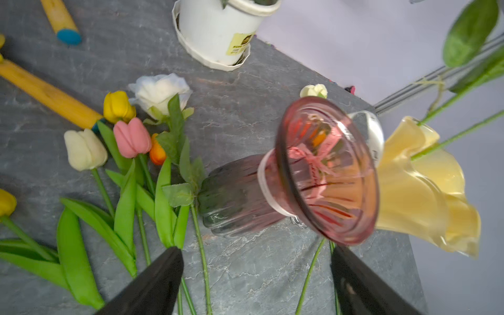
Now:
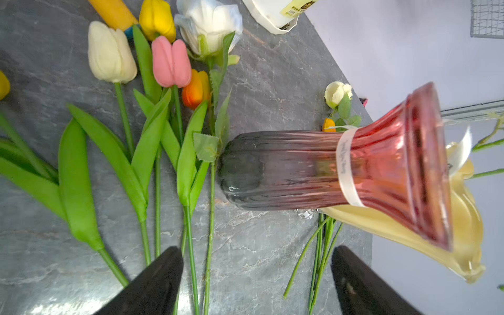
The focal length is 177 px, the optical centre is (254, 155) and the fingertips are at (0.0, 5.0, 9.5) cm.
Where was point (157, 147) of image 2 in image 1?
[134, 209]
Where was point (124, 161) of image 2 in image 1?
[108, 229]
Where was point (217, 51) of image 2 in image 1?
[169, 112]
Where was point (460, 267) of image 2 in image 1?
[436, 243]
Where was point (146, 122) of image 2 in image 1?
[120, 192]
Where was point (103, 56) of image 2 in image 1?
[76, 155]
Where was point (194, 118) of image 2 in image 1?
[160, 174]
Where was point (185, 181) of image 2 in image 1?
[166, 229]
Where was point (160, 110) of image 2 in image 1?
[128, 179]
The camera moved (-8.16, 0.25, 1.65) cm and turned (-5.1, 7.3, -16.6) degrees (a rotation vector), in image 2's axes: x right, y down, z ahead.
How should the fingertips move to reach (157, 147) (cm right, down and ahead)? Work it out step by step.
Same point in image 1: (134, 209)
Lens distortion: small
Corrected for the turn = (134, 209) rotated by (5.1, -7.3, 16.6) degrees = (91, 154)
Disparity in x = 91 - 157 = -66 px
Pixels from centre = 91 - 254 = -163 px
Depth = (focal length × move right - pixels from centre × move ahead) / disparity = (177 × (-8.16) - (-163) × 1.65) / (-66) = (-1444.32 - (-268.95)) / (-66) = -1175.37 / (-66) = 17.8 cm
Right of the camera = (x - centre x) × depth / focal length = (157 - 254) × 17.8 / 177 = -9.8 cm
Down from the camera = (y - centre y) × depth / focal length = (147 - 155) × 17.8 / 177 = -0.8 cm
Offset = (right, down, depth) - fingertips = (-9.8, -0.8, 17.8) - (0.0, 5.0, 9.5) = (-9.8, -5.8, 8.3) cm
Between the fingers? no
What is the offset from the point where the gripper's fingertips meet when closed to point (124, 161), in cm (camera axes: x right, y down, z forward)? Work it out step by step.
Same point in image 1: (108, 229)
Lens distortion: small
Corrected for the turn = (108, 229) rotated by (5.1, -7.3, 16.6) degrees = (55, 167)
Disparity in x = 55 - 124 = -69 px
Pixels from centre = 55 - 254 = -199 px
Depth = (focal length × move right - pixels from centre × move ahead) / disparity = (177 × (-8.16) - (-199) × 1.65) / (-69) = (-1444.32 - (-328.35)) / (-69) = -1115.97 / (-69) = 16.2 cm
Right of the camera = (x - centre x) × depth / focal length = (124 - 254) × 16.2 / 177 = -11.9 cm
Down from the camera = (y - centre y) × depth / focal length = (161 - 155) × 16.2 / 177 = 0.5 cm
Offset = (right, down, depth) - fingertips = (-11.9, 0.5, 16.2) - (0.0, 5.0, 9.5) = (-11.9, -4.5, 6.7) cm
Between the fingers? no
